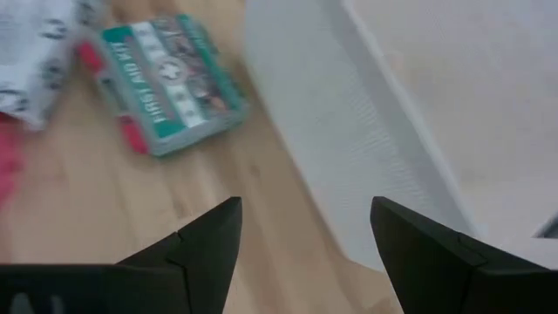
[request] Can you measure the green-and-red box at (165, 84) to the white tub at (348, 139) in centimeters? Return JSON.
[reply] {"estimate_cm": 19.5}
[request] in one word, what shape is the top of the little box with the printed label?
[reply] rectangular
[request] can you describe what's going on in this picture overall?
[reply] a gripper with two dark fingers is pointed at a wooden-looking surface. there's a small green, white and red box towards the upper left and a big white object filling much of the right side. a blurry white item with dark markings and something reddish sit at the left edge.
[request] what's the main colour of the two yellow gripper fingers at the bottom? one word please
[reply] black
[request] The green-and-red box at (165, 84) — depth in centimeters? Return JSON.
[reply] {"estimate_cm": 29.4}
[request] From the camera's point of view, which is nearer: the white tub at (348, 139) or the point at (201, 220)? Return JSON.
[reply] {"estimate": "point at (201, 220)"}
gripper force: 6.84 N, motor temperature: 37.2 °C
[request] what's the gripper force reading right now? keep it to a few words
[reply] 6.84 N
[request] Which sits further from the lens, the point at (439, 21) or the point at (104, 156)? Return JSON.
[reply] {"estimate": "point at (439, 21)"}
